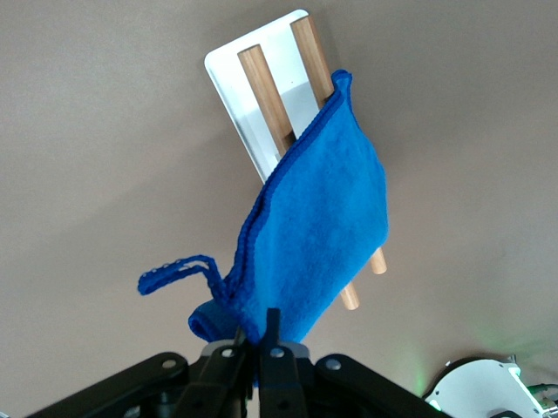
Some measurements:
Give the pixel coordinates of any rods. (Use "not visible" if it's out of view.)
(261, 88)
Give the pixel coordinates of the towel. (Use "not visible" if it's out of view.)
(323, 226)
